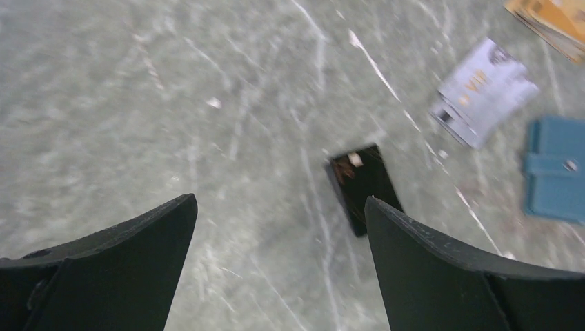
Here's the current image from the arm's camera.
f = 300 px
1. Is the spot at pixel (75,283) nearer to the camera than the spot at pixel (127,187), or the other way round?
The spot at pixel (75,283)
2. distance from camera to the spot at pixel (374,124) in inches?
13.0 inches
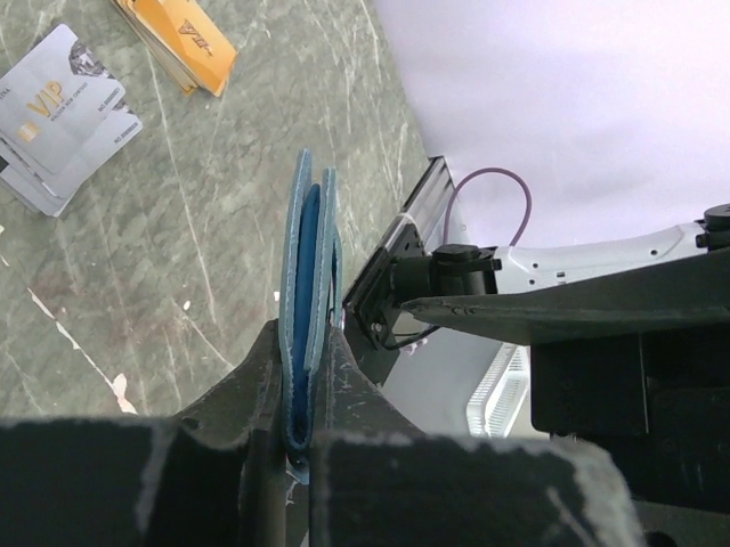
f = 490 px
3. Is the spot at pixel (87,123) nearer to the camera than the spot at pixel (354,278), or the other way round?
The spot at pixel (87,123)
4. distance from camera to the spot at pixel (87,194) in inches?
12.6 inches
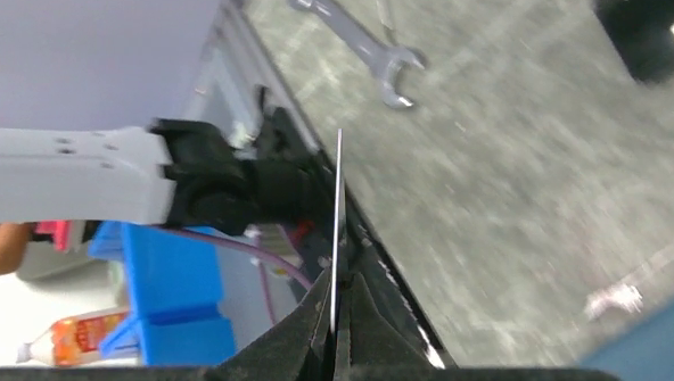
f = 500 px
5. Is the spot at pixel (205,150) nearer to the camera than the spot at pixel (507,87), or the other way round?
The spot at pixel (507,87)
6. distance from camera to the spot at pixel (278,283) in inches?
21.0 inches
